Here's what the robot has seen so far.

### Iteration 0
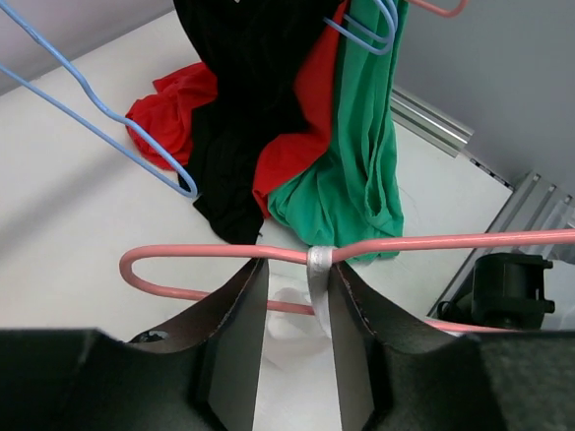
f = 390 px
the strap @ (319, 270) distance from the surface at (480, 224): 0.537 metres

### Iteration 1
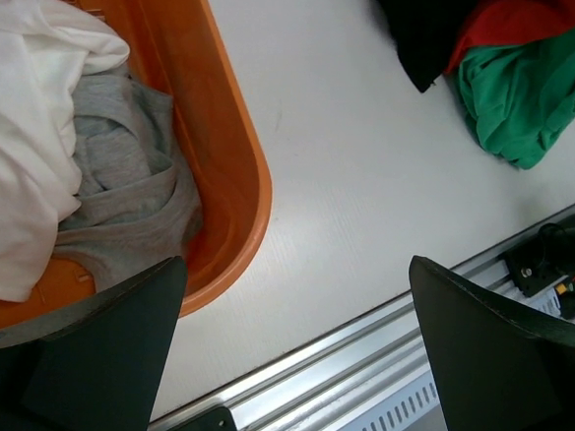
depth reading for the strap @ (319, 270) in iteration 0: 0.140 metres

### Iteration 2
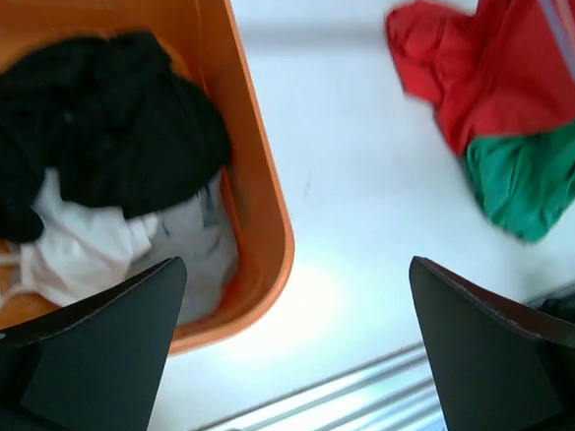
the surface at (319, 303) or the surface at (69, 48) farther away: the surface at (319, 303)
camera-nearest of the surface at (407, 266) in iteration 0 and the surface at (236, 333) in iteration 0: the surface at (236, 333) in iteration 0

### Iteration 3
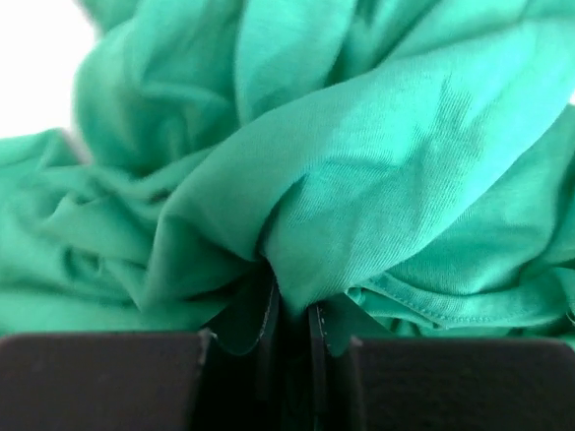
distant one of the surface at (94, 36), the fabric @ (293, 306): the surface at (94, 36)
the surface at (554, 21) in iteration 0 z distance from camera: 0.481 metres
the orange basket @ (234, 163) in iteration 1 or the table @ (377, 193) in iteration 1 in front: the orange basket
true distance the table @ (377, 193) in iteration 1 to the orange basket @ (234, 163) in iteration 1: 0.252 metres
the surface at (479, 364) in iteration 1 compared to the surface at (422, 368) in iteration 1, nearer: the surface at (479, 364) in iteration 1
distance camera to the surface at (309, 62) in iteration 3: 0.121 metres
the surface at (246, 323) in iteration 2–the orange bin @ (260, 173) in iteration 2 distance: 0.126 metres
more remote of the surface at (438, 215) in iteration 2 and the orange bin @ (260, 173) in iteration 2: the surface at (438, 215) in iteration 2
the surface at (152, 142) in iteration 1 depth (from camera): 0.323 metres
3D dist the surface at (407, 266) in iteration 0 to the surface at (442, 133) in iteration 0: 0.245 metres
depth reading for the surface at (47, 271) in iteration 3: 0.135 metres
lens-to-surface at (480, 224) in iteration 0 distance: 0.591 metres
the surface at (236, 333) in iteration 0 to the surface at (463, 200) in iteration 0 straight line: 0.610 metres
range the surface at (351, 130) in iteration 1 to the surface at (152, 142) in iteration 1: 0.242 metres
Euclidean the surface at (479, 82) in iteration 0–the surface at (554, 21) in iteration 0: 0.130 metres
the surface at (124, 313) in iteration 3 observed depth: 0.135 metres
